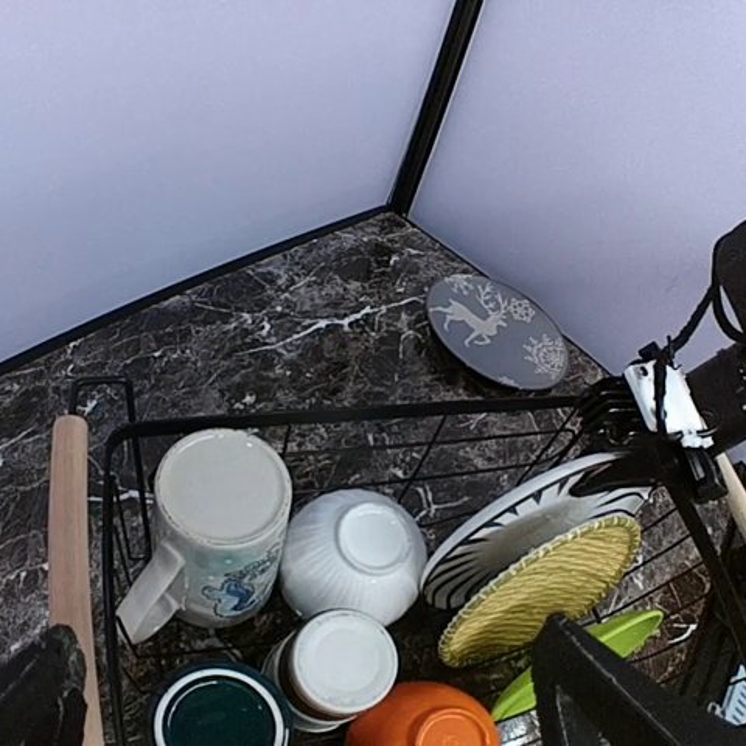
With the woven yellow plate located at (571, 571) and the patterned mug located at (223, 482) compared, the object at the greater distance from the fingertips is the woven yellow plate.
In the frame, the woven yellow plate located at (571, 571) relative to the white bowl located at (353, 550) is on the right.
